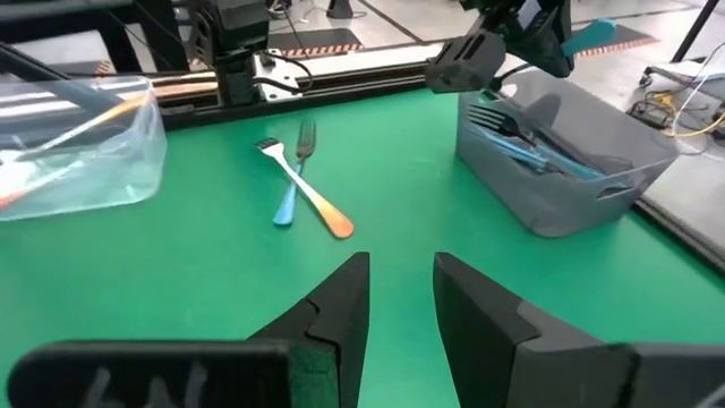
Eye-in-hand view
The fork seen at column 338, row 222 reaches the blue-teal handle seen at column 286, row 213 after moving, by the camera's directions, 55 millimetres to the left, 9 millimetres up and 8 millimetres forward.
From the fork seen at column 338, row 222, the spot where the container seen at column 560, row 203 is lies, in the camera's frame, 209 millimetres to the right, 19 millimetres up and 34 millimetres back.
